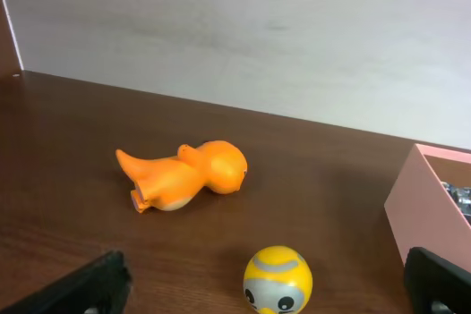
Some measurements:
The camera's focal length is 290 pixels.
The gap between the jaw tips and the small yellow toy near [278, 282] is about 14 centimeters.
